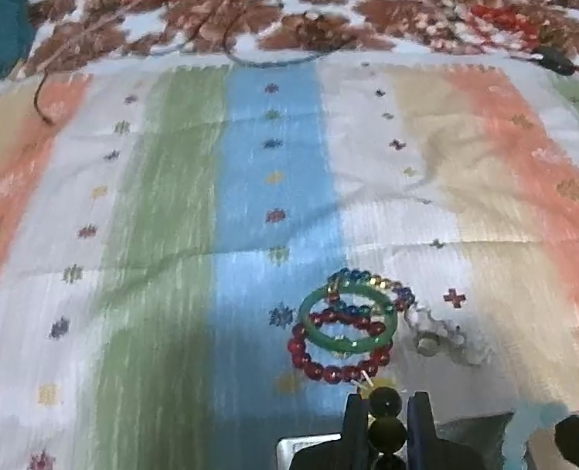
### Compute the depth difference, point (250,166) minus point (89,468). In cm, please. Format: JSON
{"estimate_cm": 23.2}

### How do point (542,133) and point (33,244) compare, which is closer to the camera? Format: JSON
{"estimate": "point (33,244)"}

### Check which of point (476,260) and point (59,22) is farther from the camera. Format: JSON
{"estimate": "point (59,22)"}

### Camera distance of point (546,285) (cm)? Format: JSON
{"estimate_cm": 38.3}

### Distance, point (542,133) to point (89,468) (cm)? Format: JSON
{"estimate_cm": 63.5}

